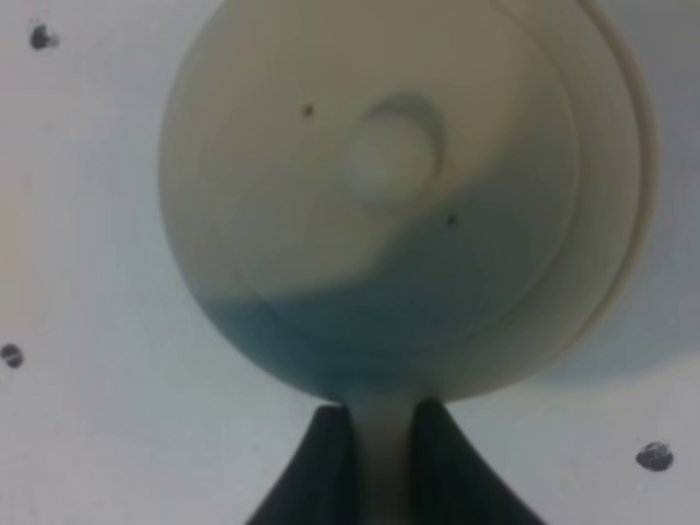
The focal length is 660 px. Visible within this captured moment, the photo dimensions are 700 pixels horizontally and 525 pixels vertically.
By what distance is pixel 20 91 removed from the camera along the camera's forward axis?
17.5 centimetres

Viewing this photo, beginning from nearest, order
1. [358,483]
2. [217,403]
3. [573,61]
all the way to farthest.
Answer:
[358,483]
[573,61]
[217,403]

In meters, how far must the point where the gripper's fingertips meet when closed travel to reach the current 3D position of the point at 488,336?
0.05

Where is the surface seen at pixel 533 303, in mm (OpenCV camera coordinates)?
(42, 9, 157)

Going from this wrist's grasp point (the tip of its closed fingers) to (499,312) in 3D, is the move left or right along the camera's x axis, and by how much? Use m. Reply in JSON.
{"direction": "right", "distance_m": 0.032}

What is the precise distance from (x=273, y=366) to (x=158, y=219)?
4.9cm

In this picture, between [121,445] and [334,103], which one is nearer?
[334,103]

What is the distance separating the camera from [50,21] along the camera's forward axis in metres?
0.17

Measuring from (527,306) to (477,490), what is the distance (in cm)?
7.7

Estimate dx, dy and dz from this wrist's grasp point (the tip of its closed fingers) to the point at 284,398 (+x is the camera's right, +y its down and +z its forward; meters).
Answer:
(-0.020, 0.005, 0.054)

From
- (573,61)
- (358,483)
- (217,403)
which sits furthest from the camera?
(217,403)

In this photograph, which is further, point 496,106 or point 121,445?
point 121,445

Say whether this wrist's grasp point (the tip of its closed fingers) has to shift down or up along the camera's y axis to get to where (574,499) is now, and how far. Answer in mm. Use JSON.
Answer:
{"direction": "down", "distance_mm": 29}

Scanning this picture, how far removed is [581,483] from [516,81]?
100mm

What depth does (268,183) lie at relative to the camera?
0.15 meters

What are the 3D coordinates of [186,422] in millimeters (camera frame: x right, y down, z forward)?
(-44, 42, 178)

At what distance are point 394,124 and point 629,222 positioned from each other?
5.9 cm

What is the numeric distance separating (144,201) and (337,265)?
56mm

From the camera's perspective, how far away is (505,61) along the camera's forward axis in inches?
5.81

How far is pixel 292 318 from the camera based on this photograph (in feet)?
0.53

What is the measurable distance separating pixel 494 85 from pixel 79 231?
0.365ft

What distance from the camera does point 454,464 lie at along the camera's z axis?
0.09 meters

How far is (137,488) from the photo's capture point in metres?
0.18

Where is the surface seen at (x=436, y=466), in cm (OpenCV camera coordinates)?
(1.2, 2.8, 9.2)

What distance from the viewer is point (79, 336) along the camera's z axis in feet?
0.59

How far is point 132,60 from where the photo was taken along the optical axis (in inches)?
6.72

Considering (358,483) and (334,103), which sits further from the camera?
(334,103)
